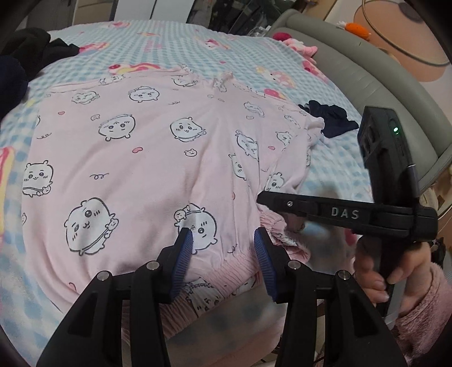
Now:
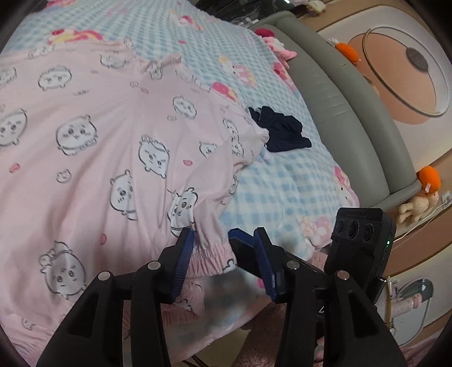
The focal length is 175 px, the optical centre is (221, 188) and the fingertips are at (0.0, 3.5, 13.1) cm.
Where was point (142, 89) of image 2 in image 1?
[219, 99]
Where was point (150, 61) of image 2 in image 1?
[213, 79]
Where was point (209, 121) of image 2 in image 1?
[276, 118]
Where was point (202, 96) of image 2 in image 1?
[262, 100]
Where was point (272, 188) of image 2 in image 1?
[338, 165]
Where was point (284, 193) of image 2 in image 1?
[348, 169]
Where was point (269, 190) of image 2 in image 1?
[336, 165]
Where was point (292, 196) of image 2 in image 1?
[356, 171]
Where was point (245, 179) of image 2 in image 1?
[317, 157]
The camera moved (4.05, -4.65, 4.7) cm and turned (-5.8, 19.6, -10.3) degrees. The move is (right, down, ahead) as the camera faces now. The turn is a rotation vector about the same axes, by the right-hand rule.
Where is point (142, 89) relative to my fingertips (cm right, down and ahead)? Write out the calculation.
Match in image 1: (219, 99)
Lens distortion: too large to triangulate
Depth ~ 17.8 cm
Right of the camera ~ -10.0 cm
Down from the camera ~ -12.4 cm
From the fingertips = (right, down, depth) - fingertips = (-10.0, -12.4, 17.8) - (0.0, 3.5, 13.1) = (-10.0, -15.9, 4.7) cm
Between the fingers? no
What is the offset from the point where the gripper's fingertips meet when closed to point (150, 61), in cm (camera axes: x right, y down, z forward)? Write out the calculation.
Match in image 1: (213, 79)
Lens distortion: too large to triangulate
Depth ~ 19.3 cm
Right of the camera ~ -10.5 cm
Down from the camera ~ -18.8 cm
From the fingertips = (right, down, depth) - fingertips = (-10.5, -18.8, 19.3) - (0.0, 3.5, 13.1) = (-10.5, -22.3, 6.2) cm
Between the fingers? no
